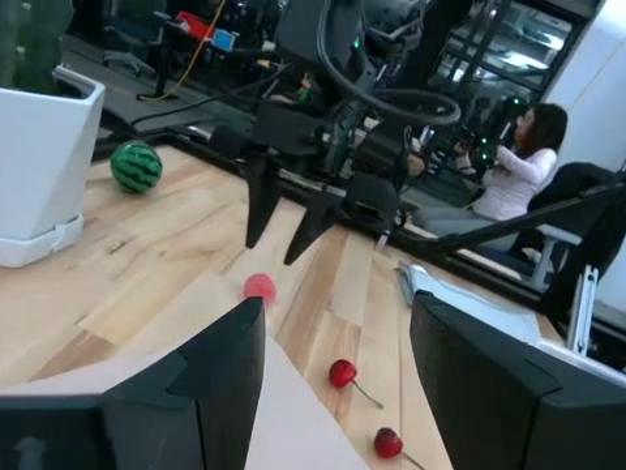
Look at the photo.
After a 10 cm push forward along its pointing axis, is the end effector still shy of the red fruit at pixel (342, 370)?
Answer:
Yes
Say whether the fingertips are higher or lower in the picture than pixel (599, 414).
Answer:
Higher
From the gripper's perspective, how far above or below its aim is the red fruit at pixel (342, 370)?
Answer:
Down 17.1 cm
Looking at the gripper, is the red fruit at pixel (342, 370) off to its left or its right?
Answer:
Right
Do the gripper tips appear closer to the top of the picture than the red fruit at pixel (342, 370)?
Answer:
Yes
